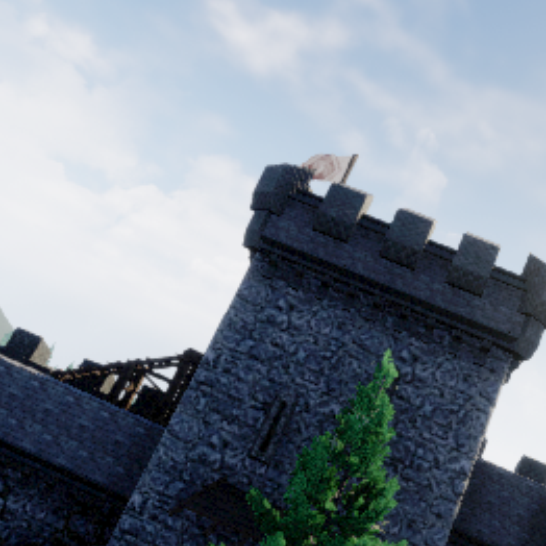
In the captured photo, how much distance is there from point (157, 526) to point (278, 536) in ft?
35.9

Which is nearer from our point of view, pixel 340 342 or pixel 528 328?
pixel 528 328

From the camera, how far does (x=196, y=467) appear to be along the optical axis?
2310cm

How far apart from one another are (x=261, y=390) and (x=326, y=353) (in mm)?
2462

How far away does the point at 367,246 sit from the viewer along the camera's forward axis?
23507mm

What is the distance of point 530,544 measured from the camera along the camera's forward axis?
73.7ft

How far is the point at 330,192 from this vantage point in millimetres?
23760

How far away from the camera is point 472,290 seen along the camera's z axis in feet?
72.5

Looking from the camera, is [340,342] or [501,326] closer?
[501,326]

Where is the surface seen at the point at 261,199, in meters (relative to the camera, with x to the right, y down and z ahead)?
(-0.19, -2.66, 24.71)

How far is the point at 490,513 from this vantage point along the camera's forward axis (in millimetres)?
23063

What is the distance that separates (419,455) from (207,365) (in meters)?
7.79

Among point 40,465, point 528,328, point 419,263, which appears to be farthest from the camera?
point 40,465

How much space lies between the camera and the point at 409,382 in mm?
22459

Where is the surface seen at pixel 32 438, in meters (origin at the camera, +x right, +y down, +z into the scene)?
(-8.40, 6.08, 27.69)

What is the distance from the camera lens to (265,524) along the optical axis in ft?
46.8

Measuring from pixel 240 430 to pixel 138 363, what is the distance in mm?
7179

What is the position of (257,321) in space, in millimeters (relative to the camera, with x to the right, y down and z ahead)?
(-297, 1716, 24042)

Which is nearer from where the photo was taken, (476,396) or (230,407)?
(476,396)

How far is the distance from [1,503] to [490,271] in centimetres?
1977

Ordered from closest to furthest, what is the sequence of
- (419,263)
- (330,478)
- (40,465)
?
1. (330,478)
2. (419,263)
3. (40,465)

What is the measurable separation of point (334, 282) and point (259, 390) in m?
4.46

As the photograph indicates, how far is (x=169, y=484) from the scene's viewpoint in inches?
911
